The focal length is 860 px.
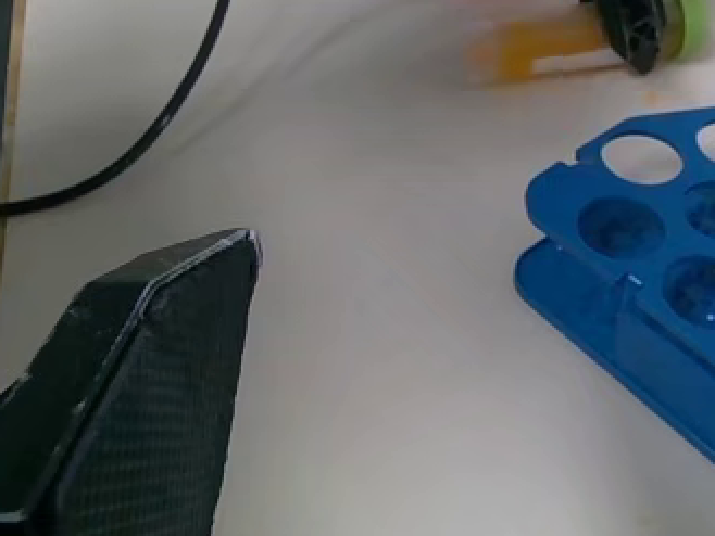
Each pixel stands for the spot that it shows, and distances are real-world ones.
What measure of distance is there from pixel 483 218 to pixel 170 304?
0.844 feet

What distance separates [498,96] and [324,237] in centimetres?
10.7

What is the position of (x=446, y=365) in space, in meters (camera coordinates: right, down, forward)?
(0.031, 0.032, 0.288)

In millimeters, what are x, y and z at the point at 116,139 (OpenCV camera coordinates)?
(-96, -53, 367)

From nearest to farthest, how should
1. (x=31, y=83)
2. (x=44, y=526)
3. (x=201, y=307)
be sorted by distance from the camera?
(x=44, y=526) → (x=201, y=307) → (x=31, y=83)

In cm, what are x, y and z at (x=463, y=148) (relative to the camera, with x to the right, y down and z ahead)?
(4.5, -4.9, 35.2)

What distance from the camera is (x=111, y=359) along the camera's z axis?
0.231ft

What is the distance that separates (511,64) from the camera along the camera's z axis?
384 millimetres

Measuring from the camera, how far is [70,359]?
0.234 ft

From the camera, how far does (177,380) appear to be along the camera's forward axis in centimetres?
7.9

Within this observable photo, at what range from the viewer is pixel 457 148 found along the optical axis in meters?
0.352

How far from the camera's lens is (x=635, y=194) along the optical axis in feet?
0.890

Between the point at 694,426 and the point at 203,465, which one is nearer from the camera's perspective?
the point at 203,465

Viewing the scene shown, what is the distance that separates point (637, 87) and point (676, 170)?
0.084 meters

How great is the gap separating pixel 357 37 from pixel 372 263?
137mm

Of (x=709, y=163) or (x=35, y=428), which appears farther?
(x=709, y=163)

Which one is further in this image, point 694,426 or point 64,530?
point 694,426

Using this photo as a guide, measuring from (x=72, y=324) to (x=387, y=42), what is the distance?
0.345 m

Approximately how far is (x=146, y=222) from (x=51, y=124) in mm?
76

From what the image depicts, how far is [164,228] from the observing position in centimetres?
33.3

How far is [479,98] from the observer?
372mm

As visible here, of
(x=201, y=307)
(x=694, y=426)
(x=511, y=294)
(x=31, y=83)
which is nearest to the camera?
(x=201, y=307)

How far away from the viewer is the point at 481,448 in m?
0.268
